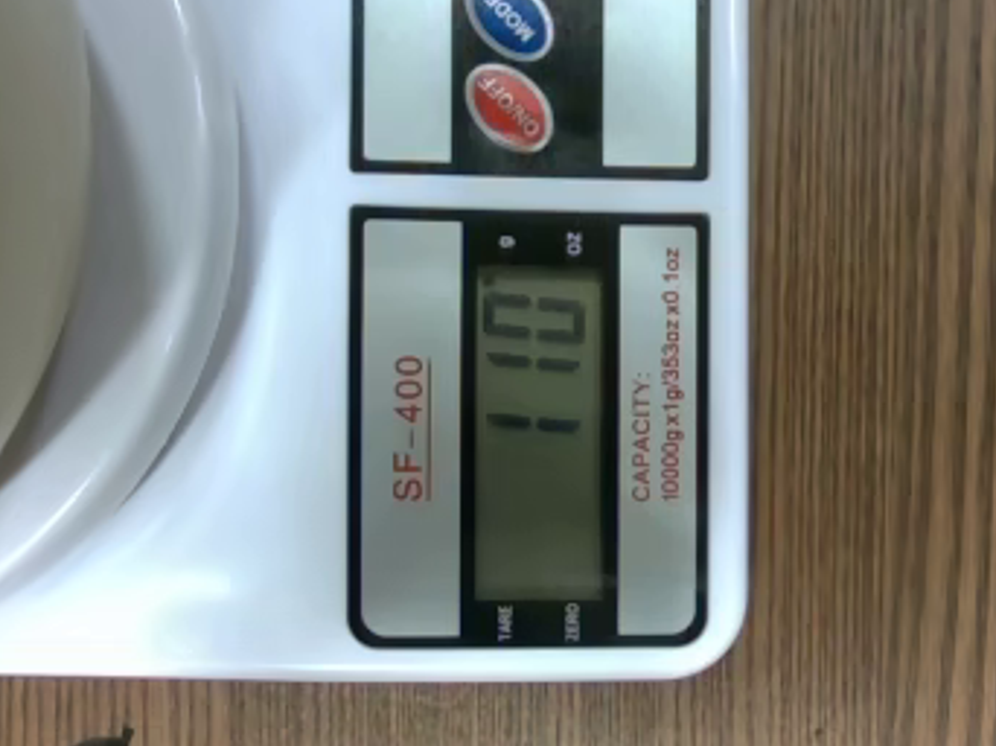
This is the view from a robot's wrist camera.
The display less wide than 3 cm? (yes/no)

yes

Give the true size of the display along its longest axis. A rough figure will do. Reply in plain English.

In the real world, the longest dimension of the display is about 5 cm.

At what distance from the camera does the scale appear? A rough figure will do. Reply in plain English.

In camera coordinates, the scale has a depth of 15 cm.

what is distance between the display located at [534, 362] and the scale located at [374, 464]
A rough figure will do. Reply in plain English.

The straight-line distance between the display located at [534, 362] and the scale located at [374, 464] is 3 cm.

